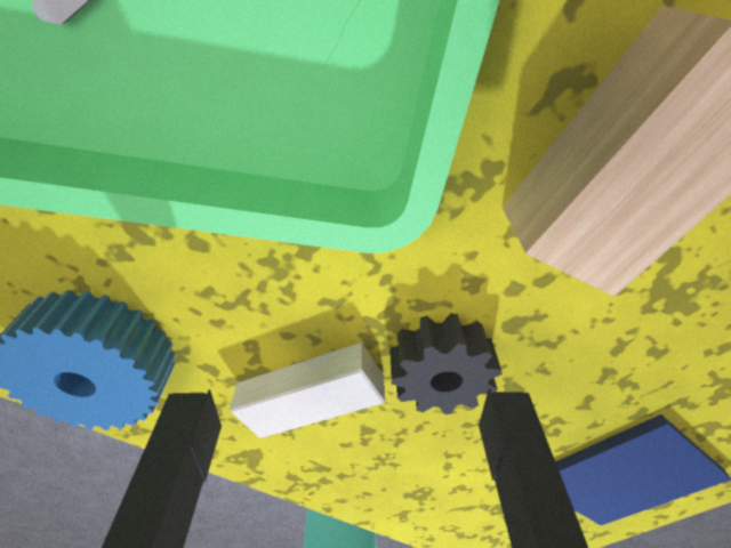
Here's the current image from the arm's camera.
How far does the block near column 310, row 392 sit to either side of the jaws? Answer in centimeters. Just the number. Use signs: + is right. -1.7
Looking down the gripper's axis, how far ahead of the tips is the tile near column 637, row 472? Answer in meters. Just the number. 0.045
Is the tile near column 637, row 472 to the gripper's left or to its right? right
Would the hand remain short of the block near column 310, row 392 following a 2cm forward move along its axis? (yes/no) yes
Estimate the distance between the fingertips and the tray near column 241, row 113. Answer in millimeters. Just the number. 85
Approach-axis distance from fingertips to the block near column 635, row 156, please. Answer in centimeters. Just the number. 2.2
